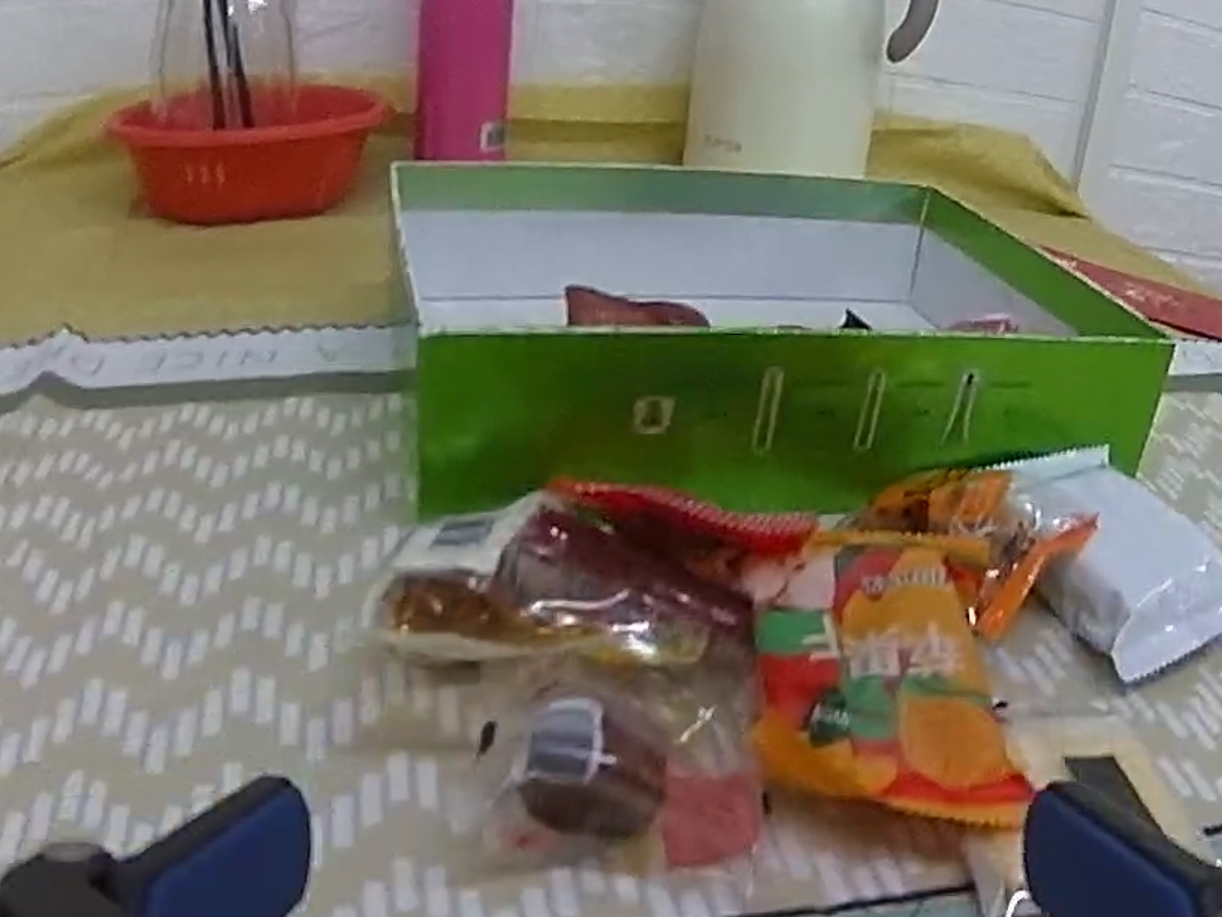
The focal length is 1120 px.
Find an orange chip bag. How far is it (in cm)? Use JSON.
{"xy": [866, 655], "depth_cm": 27.3}
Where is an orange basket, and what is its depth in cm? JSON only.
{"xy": [292, 169], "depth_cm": 59.7}
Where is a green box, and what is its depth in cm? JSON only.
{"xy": [775, 406], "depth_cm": 35.7}
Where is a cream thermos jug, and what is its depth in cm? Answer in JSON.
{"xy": [783, 94], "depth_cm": 71.0}
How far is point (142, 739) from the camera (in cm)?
25.4
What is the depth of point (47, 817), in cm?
22.6
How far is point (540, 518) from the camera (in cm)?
29.8
